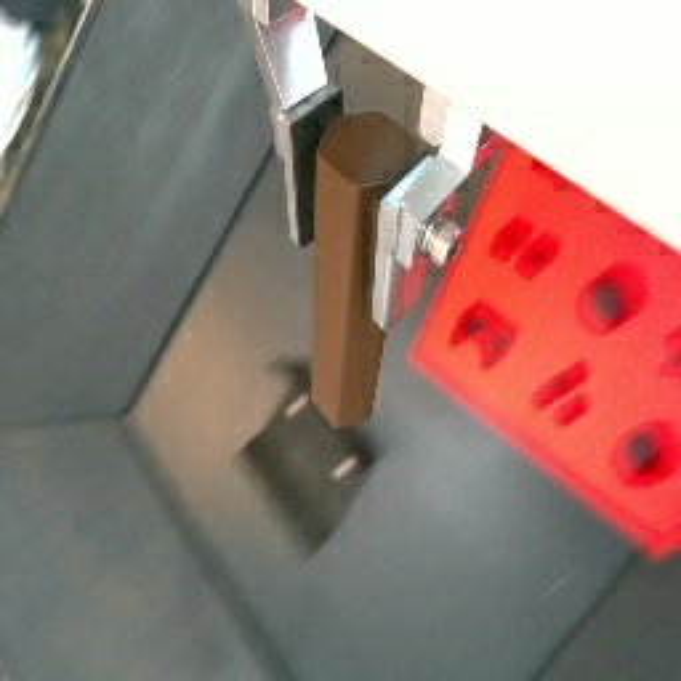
**distance from camera to the surface at (22, 639)? Tell me briefly.**
That's 44.4 cm.

**From where the camera stands, is the surface at (607, 607) or the surface at (105, 485) closer? Tell me briefly.**
Pretty sure it's the surface at (607, 607).

**Tell me the distance from the viewpoint to the surface at (440, 509). Tell me briefly.**
42.6 cm from the camera.

**Compare the depth of the surface at (174, 280) and the surface at (607, 605); which is closer to the camera? Tell me briefly.**
Should be the surface at (607, 605).

**What's the z-distance of the surface at (126, 554) from the camera? Tell me briefly.**
The depth is 50.1 cm.

**Could you tell me how far apart the surface at (440, 509) and the surface at (126, 554) really are? Tell me briefly.**
Close to 37.5 cm.

